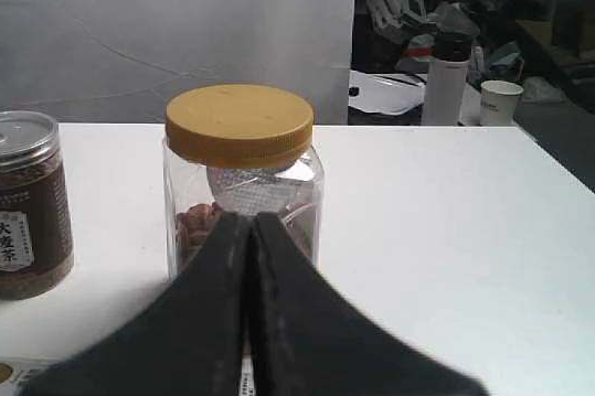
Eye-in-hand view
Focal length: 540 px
**In which lateral direction, left or right, does the dark can at column 9, row 203 sit relative to the gripper?
1: right
2: left**
2

**pointing line of jaws within 0.02 meters of the tan-lidded jar at column 238, row 124
1: No
2: Yes**
1

**depth from camera for the tan-lidded jar at column 238, row 124
1: 3.18 meters
2: 0.33 meters
3: 0.70 meters
4: 1.49 meters**
2

**How far forward is the dark can at column 9, row 203, measured from the fingertips along where the gripper points?
1: 0.25 meters
2: 0.13 meters
3: 0.03 meters
4: 0.07 meters**
1

